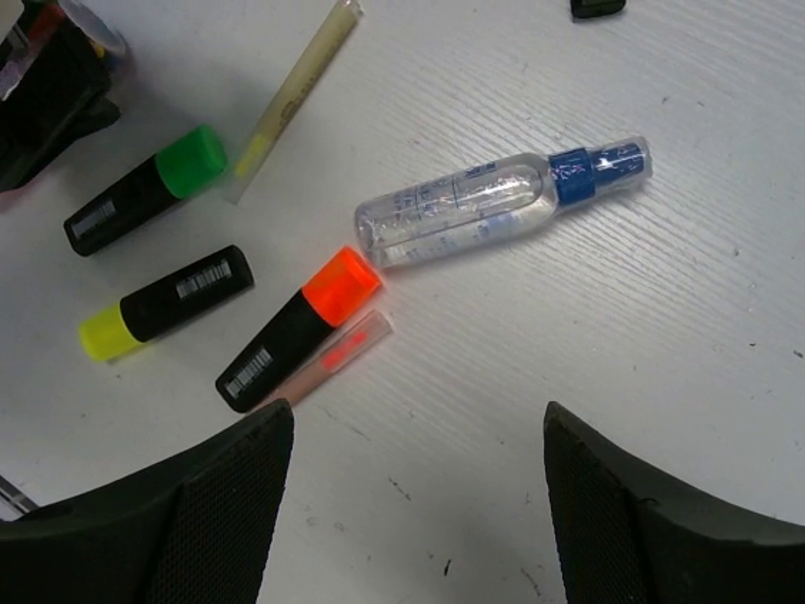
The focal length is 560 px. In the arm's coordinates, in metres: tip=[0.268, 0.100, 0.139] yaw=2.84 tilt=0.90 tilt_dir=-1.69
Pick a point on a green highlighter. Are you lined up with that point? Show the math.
Green highlighter: at (190, 163)
Where the gripper would land if it went straight down: (486, 383)
Gap right in the picture ≈ -0.154 m
Gap up in the picture ≈ 0.113 m
Picture right, in the arm's axes = (cos(yaw), sin(yaw)) = (cos(2.84), sin(2.84)) = (-0.955, 0.297)
Picture up, in the arm's axes = (-sin(yaw), cos(yaw)) = (-0.297, -0.955)
Move = gap right × picture right + gap up × picture up = -0.154 × (-0.955, 0.297) + 0.113 × (-0.297, -0.955) = (0.114, -0.154) m
Target = tip + move = (0.268, 0.100) + (0.114, -0.154) = (0.382, -0.054) m
Distance to move = √(0.114² + (-0.154)²) = 0.192 m
Lined up (within 0.02 m)? 0.192 ≥ 0.02, so no
